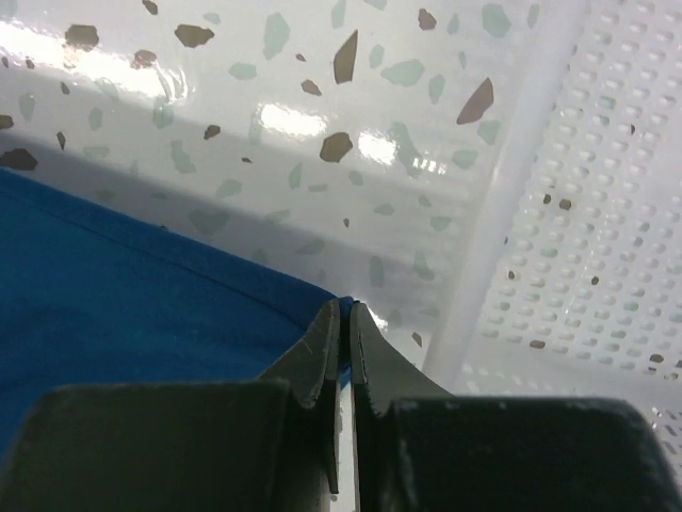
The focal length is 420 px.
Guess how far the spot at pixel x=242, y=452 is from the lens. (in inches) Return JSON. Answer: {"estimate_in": 1.2}
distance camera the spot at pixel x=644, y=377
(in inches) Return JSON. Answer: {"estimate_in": 10.8}
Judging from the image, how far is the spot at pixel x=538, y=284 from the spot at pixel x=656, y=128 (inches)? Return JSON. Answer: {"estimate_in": 4.2}
